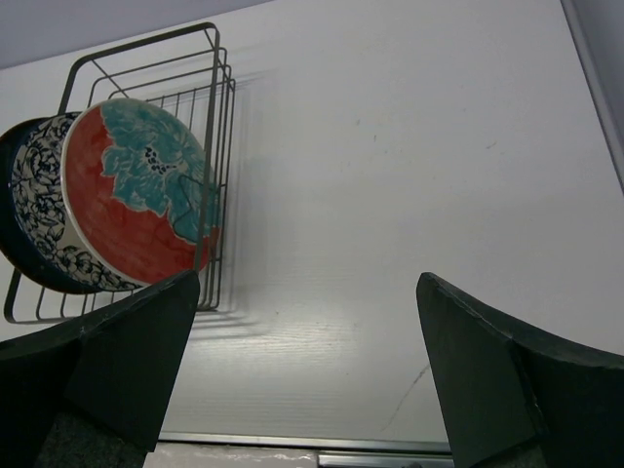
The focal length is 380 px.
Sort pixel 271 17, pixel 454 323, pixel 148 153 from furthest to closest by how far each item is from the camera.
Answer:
pixel 271 17 → pixel 148 153 → pixel 454 323

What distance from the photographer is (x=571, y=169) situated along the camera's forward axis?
44.0cm

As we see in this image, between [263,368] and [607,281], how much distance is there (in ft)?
1.26

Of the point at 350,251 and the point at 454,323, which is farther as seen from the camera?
the point at 350,251

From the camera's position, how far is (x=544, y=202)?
0.43m

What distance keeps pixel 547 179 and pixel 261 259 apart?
36.0 centimetres

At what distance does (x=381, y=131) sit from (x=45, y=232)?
1.355 ft

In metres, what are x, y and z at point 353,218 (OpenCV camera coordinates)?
(0.042, -0.016, 0.487)

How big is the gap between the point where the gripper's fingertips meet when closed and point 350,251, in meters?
0.33

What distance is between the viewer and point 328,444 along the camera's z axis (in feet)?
1.32

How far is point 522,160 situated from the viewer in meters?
0.46

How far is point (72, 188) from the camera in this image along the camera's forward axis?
0.34 m

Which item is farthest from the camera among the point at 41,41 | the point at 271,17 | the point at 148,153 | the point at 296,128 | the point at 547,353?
the point at 41,41

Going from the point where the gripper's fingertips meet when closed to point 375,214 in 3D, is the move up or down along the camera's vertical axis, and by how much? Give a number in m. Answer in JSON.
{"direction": "up", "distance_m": 0.040}

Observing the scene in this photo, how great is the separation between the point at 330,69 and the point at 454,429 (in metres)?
0.57

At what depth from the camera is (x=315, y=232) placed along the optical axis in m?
0.49

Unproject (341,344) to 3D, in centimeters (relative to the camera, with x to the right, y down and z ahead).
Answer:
(2.4, 12.9, 43.6)

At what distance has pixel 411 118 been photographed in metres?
0.52

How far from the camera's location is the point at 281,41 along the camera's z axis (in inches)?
25.11

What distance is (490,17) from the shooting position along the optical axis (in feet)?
1.80

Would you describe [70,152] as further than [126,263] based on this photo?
No

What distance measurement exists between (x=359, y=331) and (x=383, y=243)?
0.11 metres

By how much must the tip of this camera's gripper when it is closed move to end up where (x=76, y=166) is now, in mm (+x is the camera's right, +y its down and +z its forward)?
(-220, -79, 202)

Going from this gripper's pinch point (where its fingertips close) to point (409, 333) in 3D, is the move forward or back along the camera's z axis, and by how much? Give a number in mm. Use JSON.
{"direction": "forward", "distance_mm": 272}

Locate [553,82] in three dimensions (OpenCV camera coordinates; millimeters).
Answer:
(299, -191, 486)

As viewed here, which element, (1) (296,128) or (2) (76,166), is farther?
(1) (296,128)

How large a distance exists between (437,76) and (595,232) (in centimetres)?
28.4
